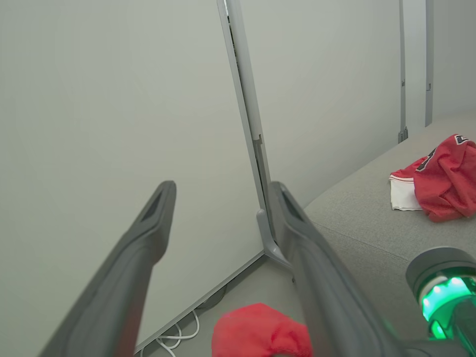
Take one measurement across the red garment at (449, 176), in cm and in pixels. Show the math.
True size ≈ 13.1 cm
Endpoints: (433, 150), (473, 214)
Apparent size = √((473 - 433)² + (214 - 150)²) = 75 px
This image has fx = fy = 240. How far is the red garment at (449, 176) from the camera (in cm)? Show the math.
Distance = focal length · true size / apparent size = 240 · 13.1 / 75 = 41.9 cm
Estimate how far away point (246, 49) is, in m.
0.743
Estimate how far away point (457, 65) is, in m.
1.165
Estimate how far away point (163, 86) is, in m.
0.617
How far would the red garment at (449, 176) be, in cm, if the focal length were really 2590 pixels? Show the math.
Distance = focal length · true size / apparent size = 2590 · 13.1 / 75 = 452.4 cm
